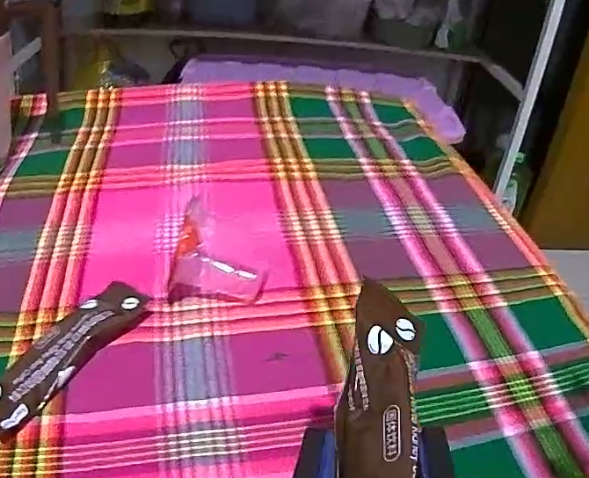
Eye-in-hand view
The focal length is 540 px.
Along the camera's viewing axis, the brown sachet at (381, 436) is 11.3 cm out.
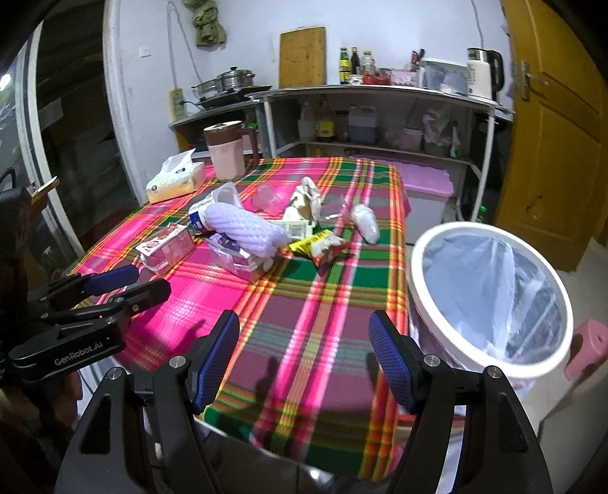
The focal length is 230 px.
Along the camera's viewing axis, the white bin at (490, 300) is 28.2 cm out.
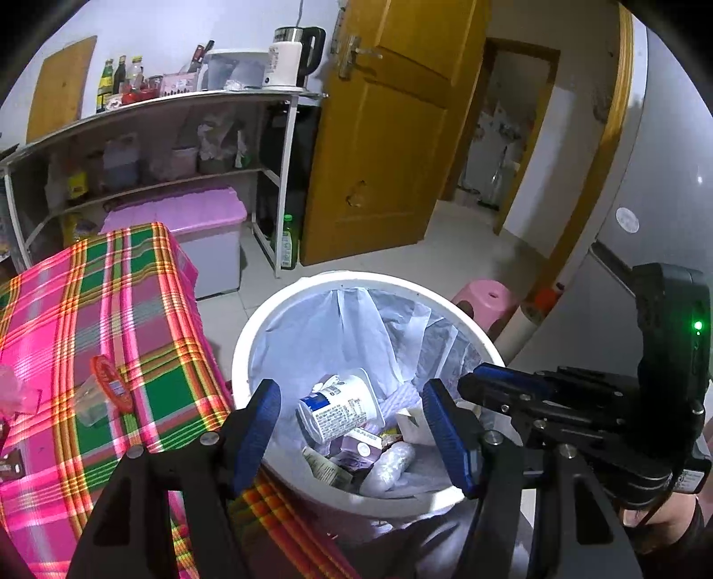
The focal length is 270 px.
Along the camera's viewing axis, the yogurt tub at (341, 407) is 23.2 cm out.
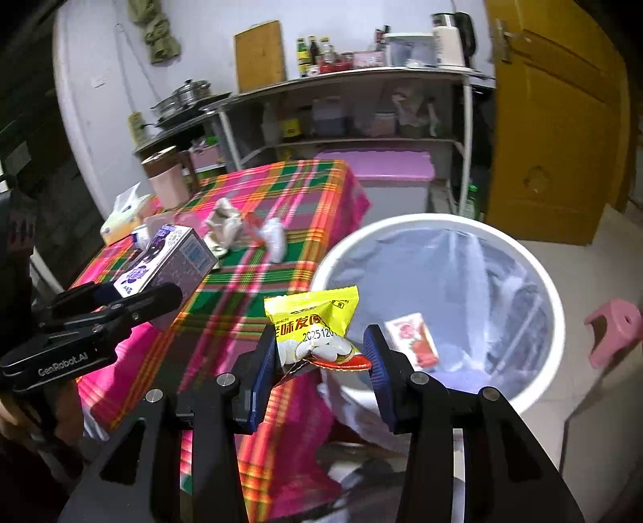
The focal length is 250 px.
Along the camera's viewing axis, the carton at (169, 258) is 13.9 cm out.
